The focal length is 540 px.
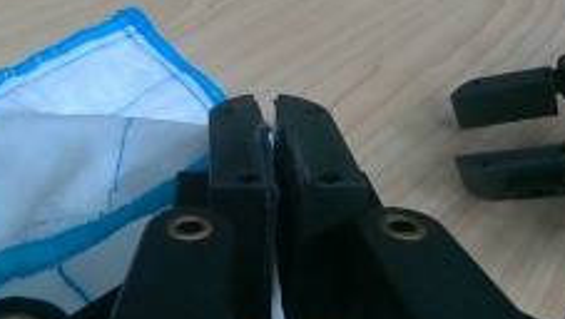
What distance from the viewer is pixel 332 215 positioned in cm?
8.2

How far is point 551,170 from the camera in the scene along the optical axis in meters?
0.215

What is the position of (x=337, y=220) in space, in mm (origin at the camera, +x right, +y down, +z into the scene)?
(8, 9, 82)

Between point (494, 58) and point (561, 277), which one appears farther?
point (494, 58)

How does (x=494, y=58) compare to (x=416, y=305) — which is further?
(x=494, y=58)

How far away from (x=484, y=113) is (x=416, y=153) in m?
0.033

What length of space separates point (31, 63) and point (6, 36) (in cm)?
2.2

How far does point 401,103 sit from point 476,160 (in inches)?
2.28

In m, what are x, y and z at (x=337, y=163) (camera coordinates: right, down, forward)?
(0.008, 0.000, 0.087)

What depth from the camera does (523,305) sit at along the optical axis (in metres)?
0.228

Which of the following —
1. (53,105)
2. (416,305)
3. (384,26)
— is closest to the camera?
(416,305)

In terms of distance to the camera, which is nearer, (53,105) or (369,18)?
(53,105)

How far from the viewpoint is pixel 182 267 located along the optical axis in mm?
65

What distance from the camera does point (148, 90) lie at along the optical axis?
22.6cm

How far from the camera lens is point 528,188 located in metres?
0.224

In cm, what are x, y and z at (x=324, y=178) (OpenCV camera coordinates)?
(0.6, 0.3, 8.4)

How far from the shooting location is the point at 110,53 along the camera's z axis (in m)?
0.232

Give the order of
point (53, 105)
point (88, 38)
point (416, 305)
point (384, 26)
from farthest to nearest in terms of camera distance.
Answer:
point (384, 26)
point (88, 38)
point (53, 105)
point (416, 305)

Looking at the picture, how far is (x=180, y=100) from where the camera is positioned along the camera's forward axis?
228 mm

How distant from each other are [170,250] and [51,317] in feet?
0.054

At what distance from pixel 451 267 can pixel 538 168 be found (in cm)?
16.4

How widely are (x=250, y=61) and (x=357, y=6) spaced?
84 mm

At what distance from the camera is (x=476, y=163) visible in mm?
224
